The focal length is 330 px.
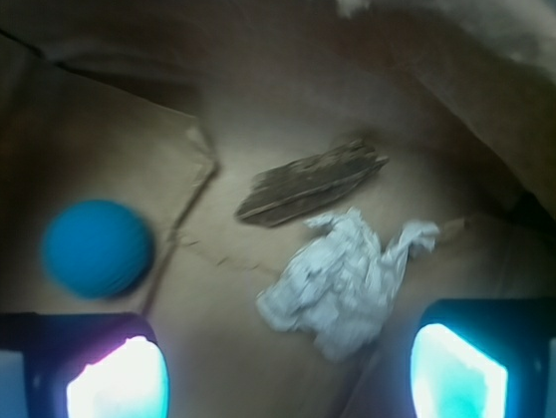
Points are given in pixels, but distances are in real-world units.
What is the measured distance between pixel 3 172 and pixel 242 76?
0.13 metres

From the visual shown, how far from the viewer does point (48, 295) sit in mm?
154

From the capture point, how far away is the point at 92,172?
0.519 feet

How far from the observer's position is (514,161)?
0.10m

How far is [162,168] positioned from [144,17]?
63 mm

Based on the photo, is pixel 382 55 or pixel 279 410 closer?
pixel 382 55

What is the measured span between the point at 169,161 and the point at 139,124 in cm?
2.4

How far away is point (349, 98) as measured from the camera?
0.15 m

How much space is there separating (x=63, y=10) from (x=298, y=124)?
4.14 inches

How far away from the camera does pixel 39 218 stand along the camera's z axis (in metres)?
0.16

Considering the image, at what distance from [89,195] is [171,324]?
76mm

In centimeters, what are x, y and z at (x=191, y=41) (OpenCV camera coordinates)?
(-3.7, -7.2, 13.9)

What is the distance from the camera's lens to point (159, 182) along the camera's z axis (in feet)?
0.51

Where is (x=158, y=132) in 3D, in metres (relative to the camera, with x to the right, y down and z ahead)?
(-0.056, -0.036, 0.152)

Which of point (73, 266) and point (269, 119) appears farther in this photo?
point (269, 119)

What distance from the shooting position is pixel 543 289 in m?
0.14

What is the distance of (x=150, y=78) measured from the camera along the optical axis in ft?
0.52

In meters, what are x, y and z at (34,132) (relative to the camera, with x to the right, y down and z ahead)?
(-0.125, -0.040, 0.159)

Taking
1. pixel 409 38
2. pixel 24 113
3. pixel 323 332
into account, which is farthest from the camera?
pixel 24 113

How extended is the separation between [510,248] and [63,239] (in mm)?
193

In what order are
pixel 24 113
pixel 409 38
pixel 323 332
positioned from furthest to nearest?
1. pixel 24 113
2. pixel 323 332
3. pixel 409 38

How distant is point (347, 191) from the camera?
0.469 ft

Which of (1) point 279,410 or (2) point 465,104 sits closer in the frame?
(2) point 465,104
